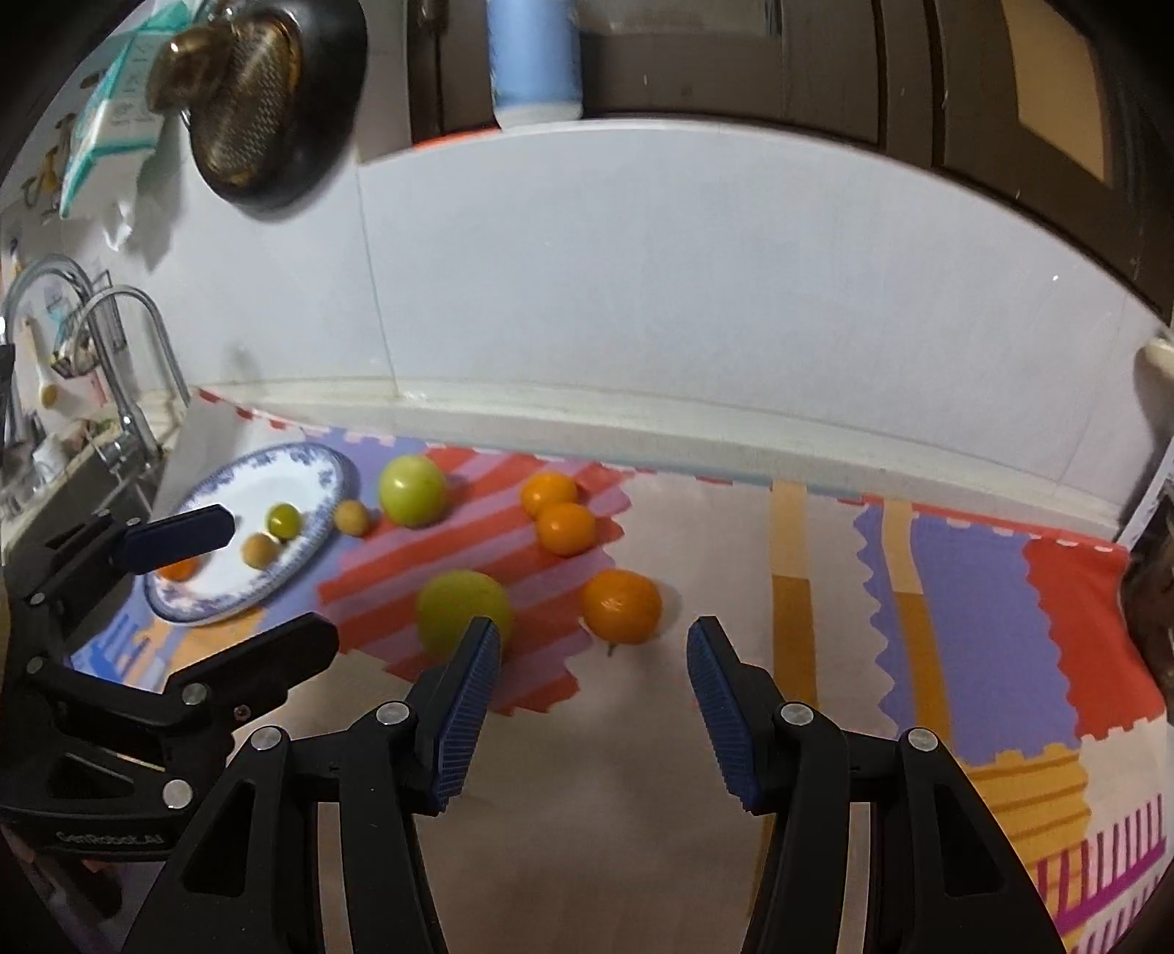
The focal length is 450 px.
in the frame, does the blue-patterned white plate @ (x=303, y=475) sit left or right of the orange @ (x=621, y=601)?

left

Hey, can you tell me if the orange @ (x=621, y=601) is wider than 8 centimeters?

no

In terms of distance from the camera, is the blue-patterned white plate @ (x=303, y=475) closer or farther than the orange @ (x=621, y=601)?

farther

